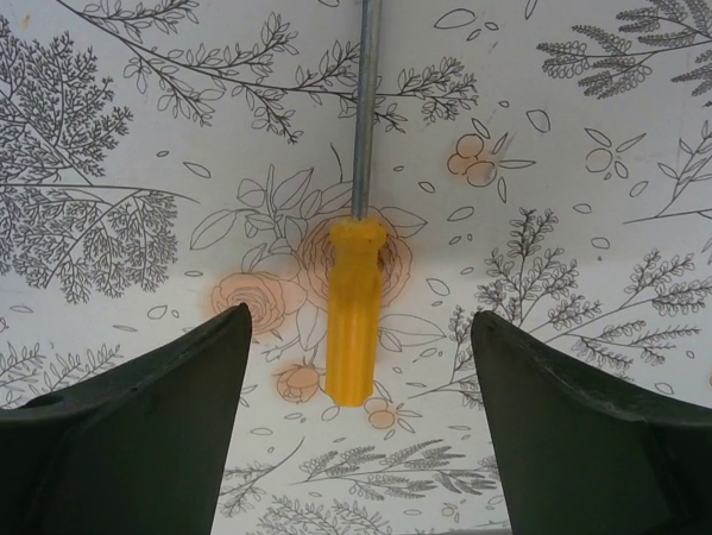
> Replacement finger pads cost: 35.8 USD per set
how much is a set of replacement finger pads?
35.8 USD
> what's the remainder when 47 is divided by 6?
The remainder is 5.
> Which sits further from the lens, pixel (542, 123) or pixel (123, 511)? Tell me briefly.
Probably pixel (542, 123).
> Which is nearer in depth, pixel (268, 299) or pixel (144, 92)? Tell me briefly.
Pixel (144, 92), I think.
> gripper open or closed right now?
Open
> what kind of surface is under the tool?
White surface with a floral and leaf print
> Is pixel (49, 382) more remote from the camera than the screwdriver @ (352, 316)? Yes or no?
Yes
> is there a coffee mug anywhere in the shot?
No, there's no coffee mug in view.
